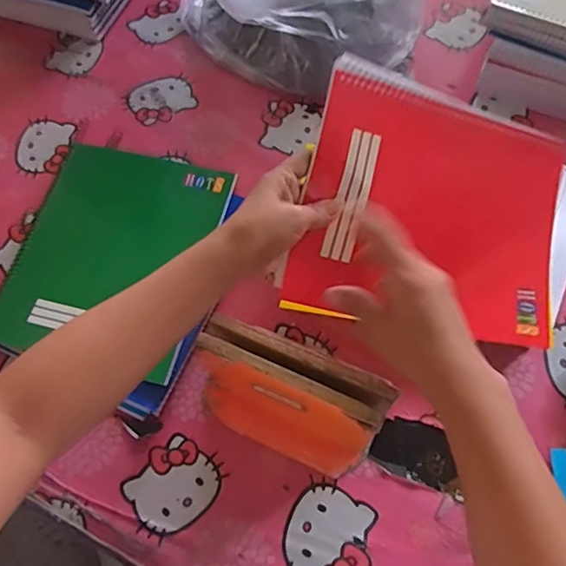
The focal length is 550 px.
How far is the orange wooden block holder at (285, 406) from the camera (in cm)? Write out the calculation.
Edges: (196, 340), (379, 429)
True size ≈ 17.2 cm
Size in pixels = √((379 − 196)² + (429 − 340)²) = 203 px
Depth = focal length × true size / size in pixels = 550 × 17.2 / 203 = 46.6 cm
